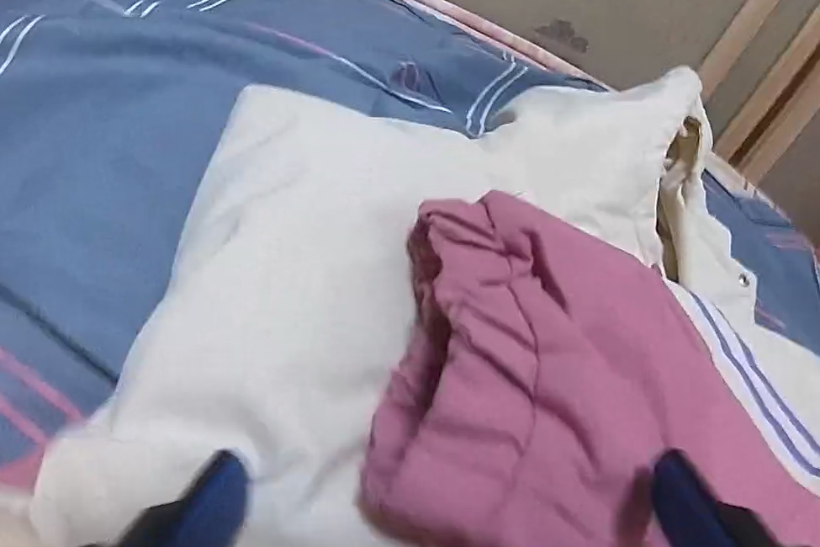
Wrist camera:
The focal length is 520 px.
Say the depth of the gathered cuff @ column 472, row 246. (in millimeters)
Maybe 157 millimeters.

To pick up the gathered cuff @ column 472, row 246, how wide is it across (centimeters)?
It's about 3.6 centimeters across.

